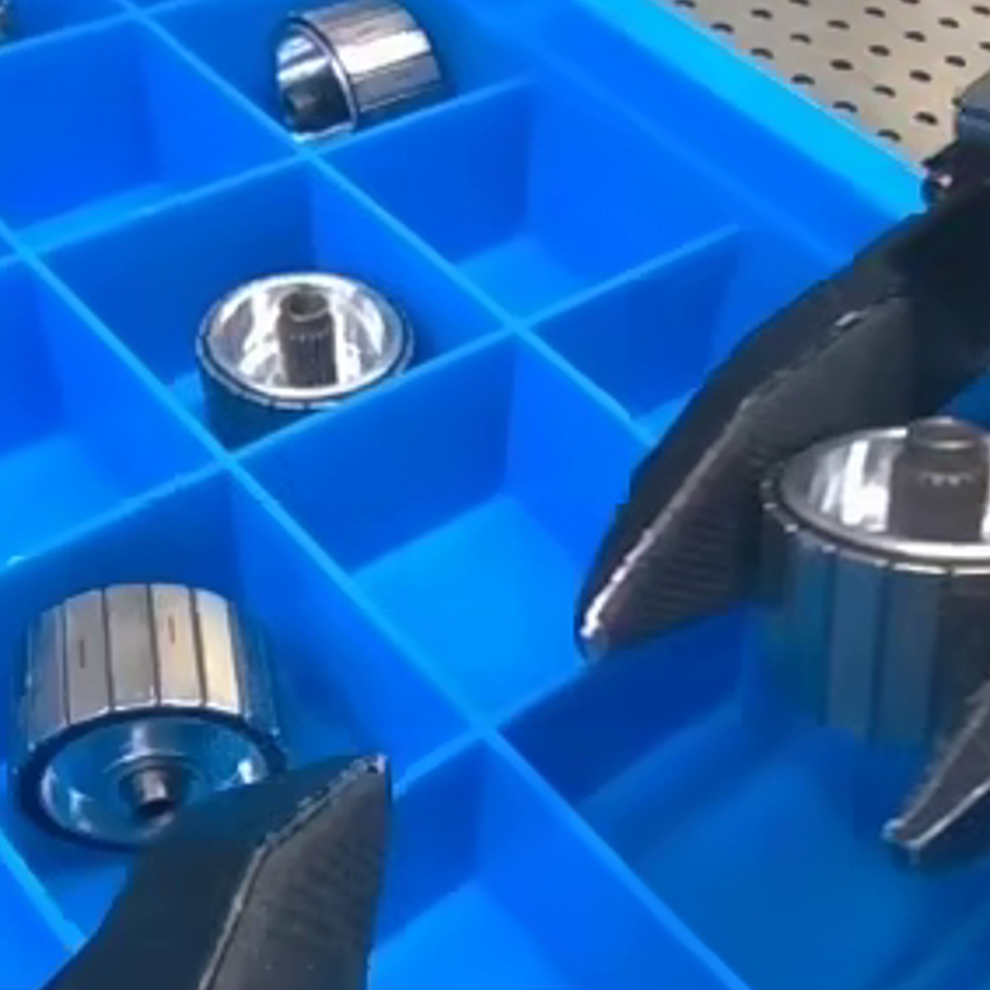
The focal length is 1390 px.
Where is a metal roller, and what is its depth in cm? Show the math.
Location: (145, 704)
Edge pixels: (19, 717), (274, 717)
Size in the image = 274 - 19 = 255 px
Physical size: about 3.1 cm
Depth = focal length * physical size / size in the image = 1390 * 3.1 / 255 = 16.9 cm
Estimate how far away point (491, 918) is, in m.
0.19
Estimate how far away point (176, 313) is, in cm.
23.4
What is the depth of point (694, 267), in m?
0.23
